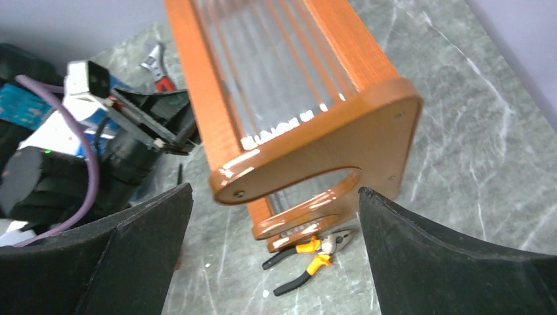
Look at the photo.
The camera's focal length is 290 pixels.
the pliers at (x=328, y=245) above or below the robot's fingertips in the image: Below
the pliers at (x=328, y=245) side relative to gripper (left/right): Right
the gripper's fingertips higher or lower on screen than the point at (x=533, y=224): Higher
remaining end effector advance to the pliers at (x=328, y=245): 7.8 cm
